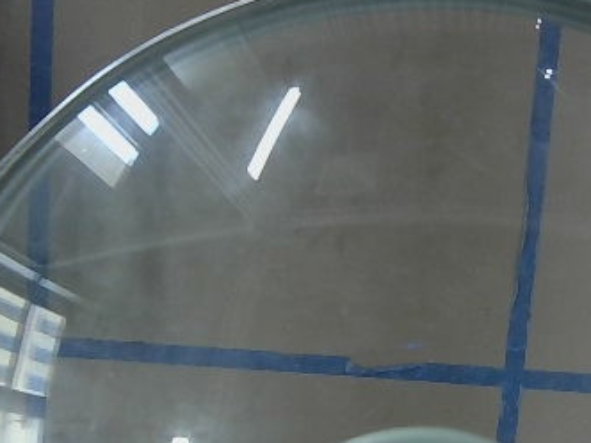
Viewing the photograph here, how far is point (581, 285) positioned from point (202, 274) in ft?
0.601

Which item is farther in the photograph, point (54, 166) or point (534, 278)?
point (534, 278)

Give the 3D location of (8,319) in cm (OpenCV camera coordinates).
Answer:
(-7.6, 2.6, 22.3)

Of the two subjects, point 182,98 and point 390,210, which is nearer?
point 182,98

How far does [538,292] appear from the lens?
15.62 inches

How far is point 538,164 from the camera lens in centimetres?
36.0

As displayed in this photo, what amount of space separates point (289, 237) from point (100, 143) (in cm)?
13.9

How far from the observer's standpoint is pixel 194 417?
0.377 m

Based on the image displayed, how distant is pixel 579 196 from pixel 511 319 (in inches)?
2.83

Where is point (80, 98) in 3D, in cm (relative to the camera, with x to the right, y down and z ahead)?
(-5.3, -3.0, 20.9)

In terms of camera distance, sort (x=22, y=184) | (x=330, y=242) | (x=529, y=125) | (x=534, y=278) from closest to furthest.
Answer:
1. (x=22, y=184)
2. (x=529, y=125)
3. (x=330, y=242)
4. (x=534, y=278)

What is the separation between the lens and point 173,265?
0.329 meters

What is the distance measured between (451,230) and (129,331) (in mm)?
155

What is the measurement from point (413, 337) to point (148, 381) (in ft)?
0.418

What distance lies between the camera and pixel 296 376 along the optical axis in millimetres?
399

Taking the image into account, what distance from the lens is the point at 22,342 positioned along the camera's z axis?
230mm

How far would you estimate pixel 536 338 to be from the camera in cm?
40.3

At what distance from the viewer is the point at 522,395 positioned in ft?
1.336

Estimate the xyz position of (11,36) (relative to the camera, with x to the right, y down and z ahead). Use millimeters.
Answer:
(-131, -85, 396)

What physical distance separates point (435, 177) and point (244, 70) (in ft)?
0.492

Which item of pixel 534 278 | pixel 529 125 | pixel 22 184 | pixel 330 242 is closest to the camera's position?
pixel 22 184

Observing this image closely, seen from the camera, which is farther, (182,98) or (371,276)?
(371,276)

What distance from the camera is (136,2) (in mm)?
392
